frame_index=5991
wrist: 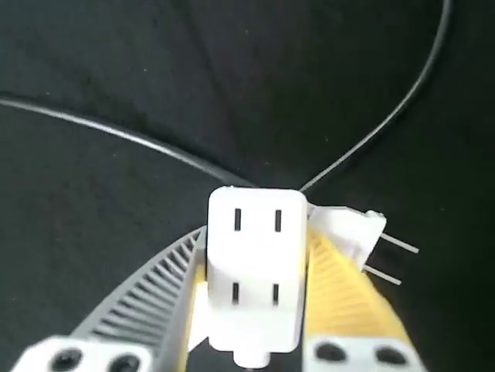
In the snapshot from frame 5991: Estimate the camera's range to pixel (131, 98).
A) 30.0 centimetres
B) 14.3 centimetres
B
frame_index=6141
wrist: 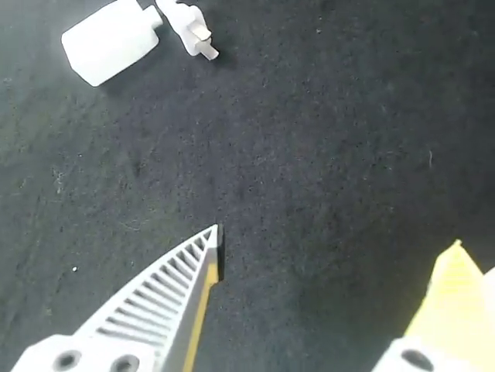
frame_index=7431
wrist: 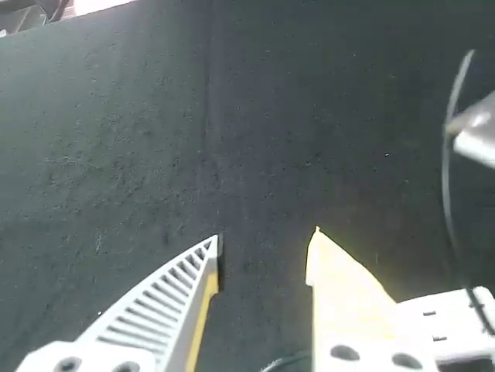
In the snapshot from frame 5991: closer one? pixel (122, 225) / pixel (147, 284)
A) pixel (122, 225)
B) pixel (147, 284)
B
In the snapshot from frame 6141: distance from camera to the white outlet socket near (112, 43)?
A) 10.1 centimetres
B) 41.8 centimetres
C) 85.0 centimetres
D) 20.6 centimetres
D
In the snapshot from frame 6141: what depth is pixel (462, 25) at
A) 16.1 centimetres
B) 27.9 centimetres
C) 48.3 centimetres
A
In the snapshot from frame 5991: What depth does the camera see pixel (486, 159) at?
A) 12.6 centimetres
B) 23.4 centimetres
A
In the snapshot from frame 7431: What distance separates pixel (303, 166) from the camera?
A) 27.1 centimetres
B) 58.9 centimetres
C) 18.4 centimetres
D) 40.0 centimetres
A
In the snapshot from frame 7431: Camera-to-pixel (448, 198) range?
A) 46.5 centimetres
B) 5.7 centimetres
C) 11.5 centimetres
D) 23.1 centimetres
D
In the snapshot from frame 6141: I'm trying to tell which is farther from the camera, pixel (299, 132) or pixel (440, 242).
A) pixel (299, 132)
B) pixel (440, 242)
A
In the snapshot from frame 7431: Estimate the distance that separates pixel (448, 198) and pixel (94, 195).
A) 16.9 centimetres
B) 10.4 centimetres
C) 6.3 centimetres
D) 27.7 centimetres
D
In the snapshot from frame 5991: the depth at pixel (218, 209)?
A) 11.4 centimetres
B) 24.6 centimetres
A
